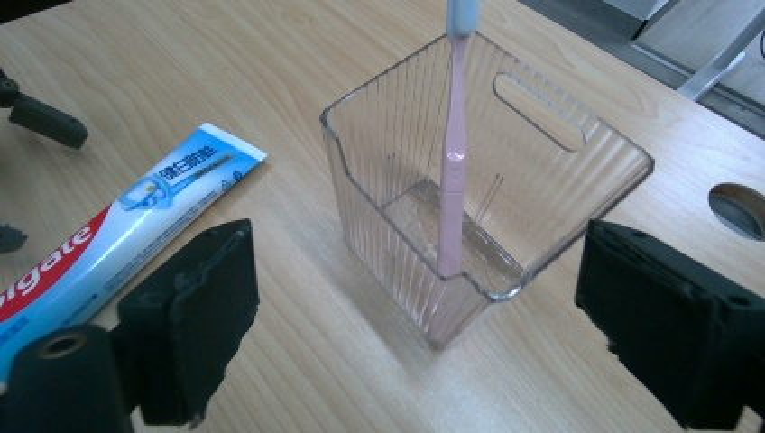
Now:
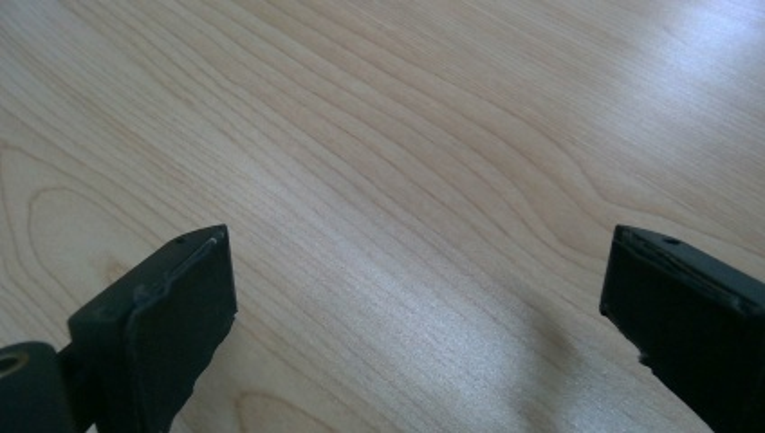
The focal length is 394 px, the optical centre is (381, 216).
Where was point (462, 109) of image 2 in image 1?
out of view
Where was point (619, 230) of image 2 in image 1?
on the gripper
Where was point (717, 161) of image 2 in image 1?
out of view
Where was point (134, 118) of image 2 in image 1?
out of view
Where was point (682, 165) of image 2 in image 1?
out of view
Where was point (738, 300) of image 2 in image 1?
on the gripper
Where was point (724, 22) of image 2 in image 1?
out of view
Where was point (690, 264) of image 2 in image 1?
on the gripper
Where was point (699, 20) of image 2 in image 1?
out of view
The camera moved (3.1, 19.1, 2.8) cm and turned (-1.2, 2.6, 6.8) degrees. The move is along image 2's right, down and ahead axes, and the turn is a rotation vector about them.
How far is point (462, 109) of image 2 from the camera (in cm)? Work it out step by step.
Same point in image 1: out of view, so can't triangulate
Estimated depth ≈ 15.3 cm
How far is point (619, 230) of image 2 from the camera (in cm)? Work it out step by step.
Same point in image 1: it moves with the camera, so can't triangulate
Estimated depth ≈ 8.1 cm
